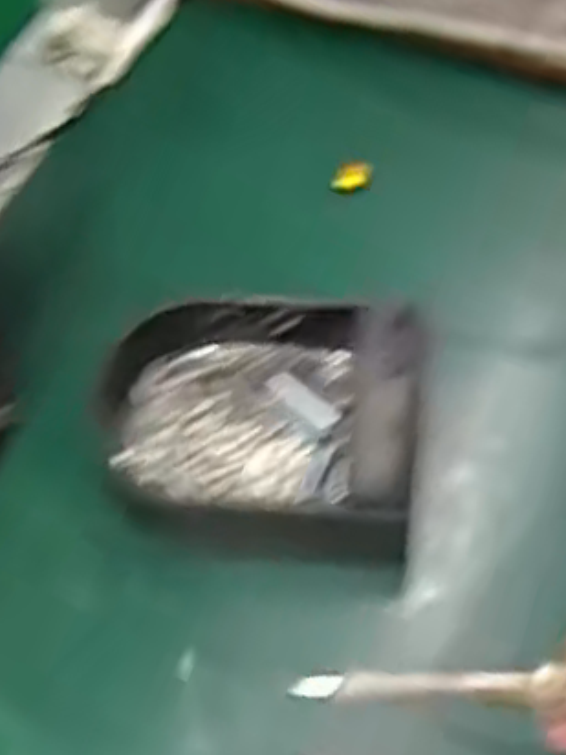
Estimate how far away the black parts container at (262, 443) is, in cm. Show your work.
Edges: (100, 427), (419, 427)
Real size ≈ 9.8 cm
Apparent size = 419 - 100 = 319 px
Focal length ≈ 1170 px
Distance from the camera = focal length · real size / apparent size = 1170 · 9.8 / 319 = 35.9 cm
